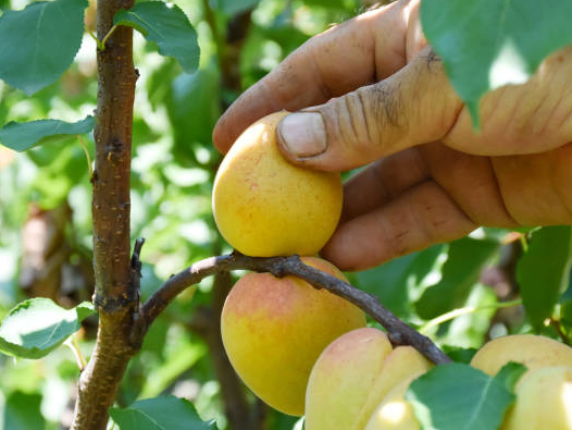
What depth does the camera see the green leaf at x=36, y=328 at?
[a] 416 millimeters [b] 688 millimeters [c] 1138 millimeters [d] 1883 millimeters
a
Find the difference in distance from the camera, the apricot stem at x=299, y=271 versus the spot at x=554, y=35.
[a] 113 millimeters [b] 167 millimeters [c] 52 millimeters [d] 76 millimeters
a
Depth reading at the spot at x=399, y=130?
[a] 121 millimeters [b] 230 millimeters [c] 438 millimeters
c
